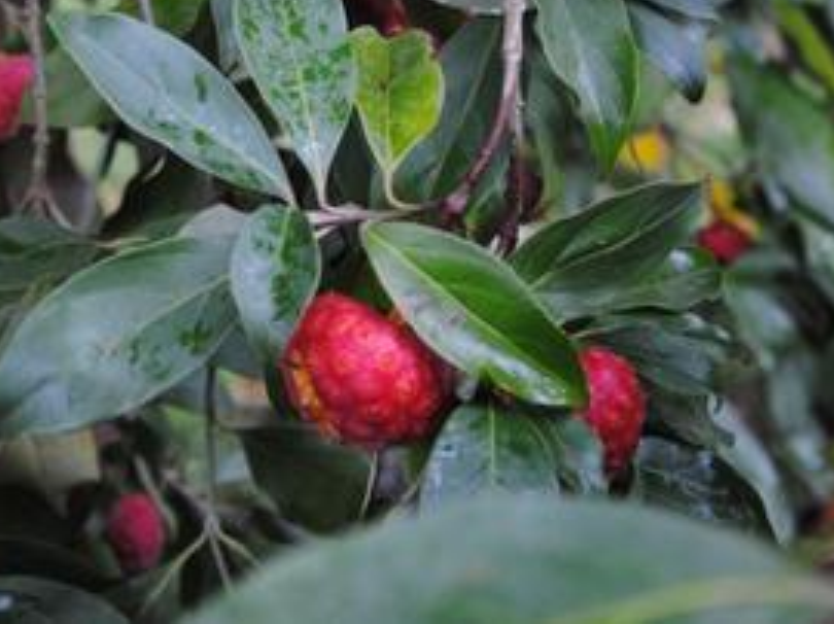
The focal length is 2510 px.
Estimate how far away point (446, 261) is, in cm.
52.8
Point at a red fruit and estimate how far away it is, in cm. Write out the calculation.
Location: (362, 375)
Edge pixels: (294, 335), (437, 418)
Size in pixels = √((437 - 294)² + (418 - 335)²) = 165 px
Real size ≈ 3.5 cm
Distance from the camera = focal length · real size / size in pixels = 2510 · 3.5 / 165 = 53.2 cm
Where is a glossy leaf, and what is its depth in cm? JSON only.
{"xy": [294, 38], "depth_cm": 56.7}
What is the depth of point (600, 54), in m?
0.591
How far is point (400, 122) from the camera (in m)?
0.564
